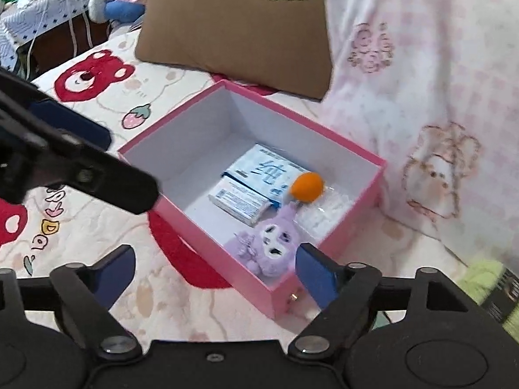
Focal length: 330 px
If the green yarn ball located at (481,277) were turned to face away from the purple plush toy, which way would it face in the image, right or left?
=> right
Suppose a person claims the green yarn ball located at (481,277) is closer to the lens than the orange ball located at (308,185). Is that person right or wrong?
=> right
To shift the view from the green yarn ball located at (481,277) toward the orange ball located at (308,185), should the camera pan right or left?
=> left
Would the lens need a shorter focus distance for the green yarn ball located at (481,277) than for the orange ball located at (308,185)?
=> yes
